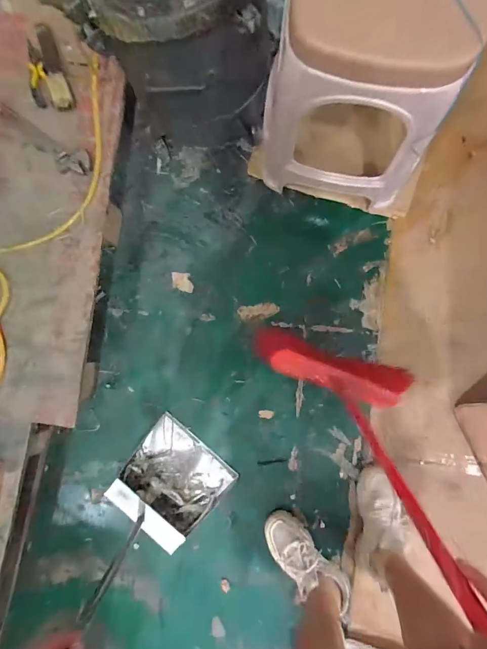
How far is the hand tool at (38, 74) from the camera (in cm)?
80.2
